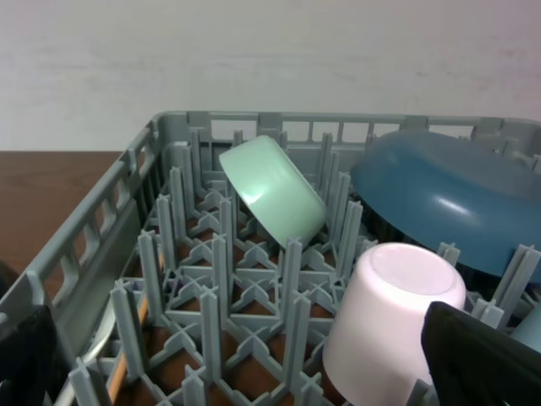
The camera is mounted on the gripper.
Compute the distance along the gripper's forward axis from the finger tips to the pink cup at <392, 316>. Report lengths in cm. About 7.8 cm.
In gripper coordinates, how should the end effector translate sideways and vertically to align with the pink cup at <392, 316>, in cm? You'd move 8.1 cm to the right and 6.3 cm down.
